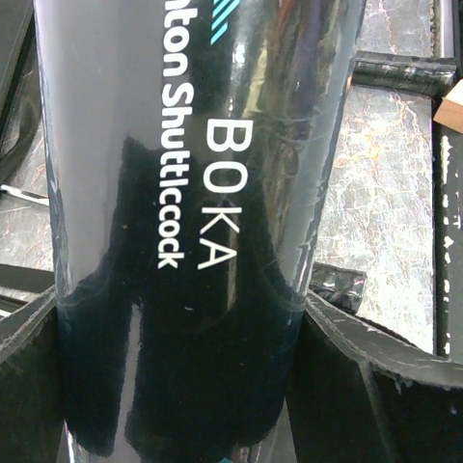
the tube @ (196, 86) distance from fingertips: 92 mm
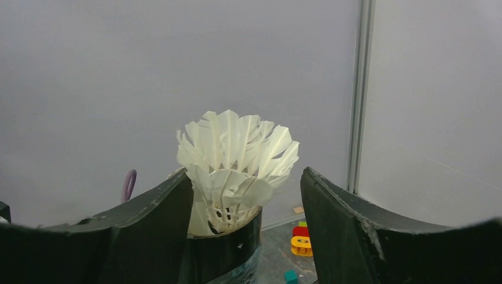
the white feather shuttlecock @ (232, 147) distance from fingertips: 34 mm
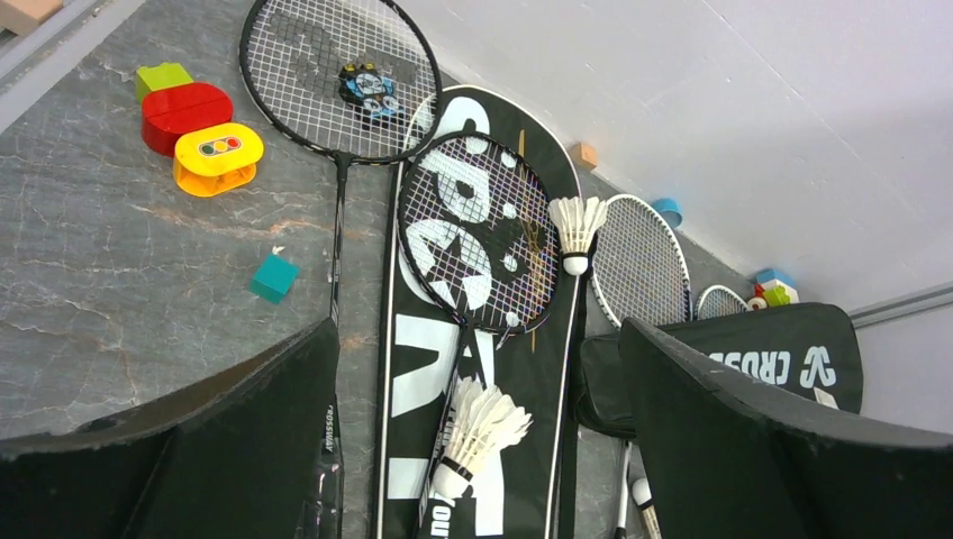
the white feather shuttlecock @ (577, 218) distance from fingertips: 403 mm
